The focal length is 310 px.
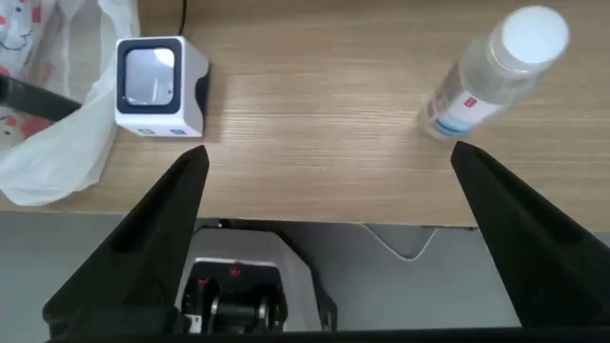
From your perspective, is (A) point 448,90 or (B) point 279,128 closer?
(A) point 448,90

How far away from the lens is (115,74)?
0.401 metres

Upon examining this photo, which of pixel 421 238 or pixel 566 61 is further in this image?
pixel 421 238

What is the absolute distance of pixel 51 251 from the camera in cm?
121.7

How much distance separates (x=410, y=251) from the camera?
1.070 m

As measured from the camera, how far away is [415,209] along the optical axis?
0.372 m

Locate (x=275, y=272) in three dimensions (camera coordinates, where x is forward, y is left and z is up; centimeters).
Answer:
(85.7, 8.1, -27.8)

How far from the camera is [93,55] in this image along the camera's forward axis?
44.8 centimetres

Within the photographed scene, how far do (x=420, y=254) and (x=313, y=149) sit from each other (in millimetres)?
828

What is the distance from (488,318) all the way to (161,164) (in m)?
1.093

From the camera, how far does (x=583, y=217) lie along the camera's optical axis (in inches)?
13.94

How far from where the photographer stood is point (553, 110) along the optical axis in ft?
1.207

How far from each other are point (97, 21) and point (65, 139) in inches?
7.65

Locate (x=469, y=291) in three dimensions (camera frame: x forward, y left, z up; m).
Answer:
(1.027, -0.539, -0.397)

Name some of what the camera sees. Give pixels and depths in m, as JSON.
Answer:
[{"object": "scanner", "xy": [156, 86], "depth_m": 0.369}, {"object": "bottle", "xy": [486, 81], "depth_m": 0.220}]

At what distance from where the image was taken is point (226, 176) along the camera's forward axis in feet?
1.328

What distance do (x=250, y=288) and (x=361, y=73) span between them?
0.731 metres

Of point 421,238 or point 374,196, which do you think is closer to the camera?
point 374,196
